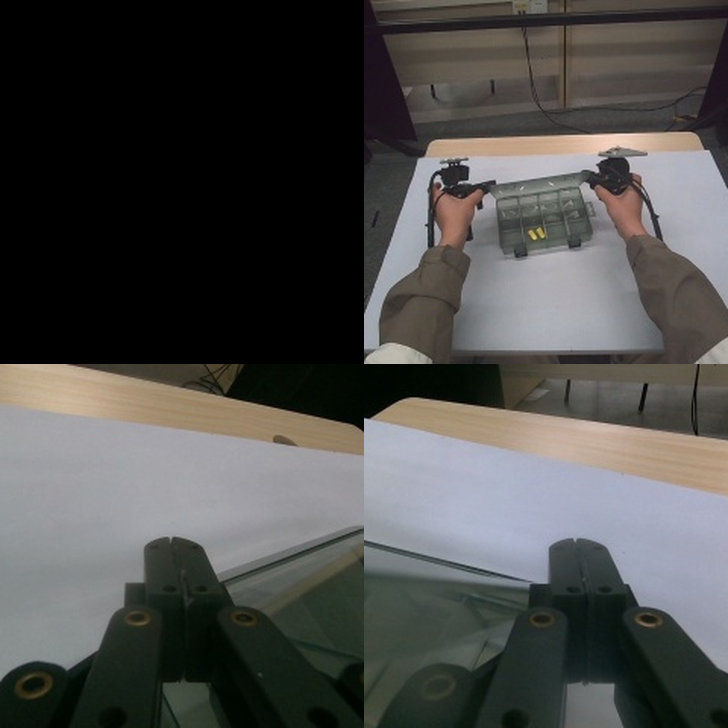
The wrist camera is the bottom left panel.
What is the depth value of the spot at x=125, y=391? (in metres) ~0.330 metres
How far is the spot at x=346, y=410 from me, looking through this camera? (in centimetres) ~114.5 centimetres
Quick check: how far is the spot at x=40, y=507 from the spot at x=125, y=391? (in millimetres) ~200 millimetres
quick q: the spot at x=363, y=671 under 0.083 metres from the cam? yes
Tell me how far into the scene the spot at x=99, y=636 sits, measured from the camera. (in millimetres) ~162 millimetres
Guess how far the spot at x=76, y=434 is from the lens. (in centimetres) ~23.1 centimetres
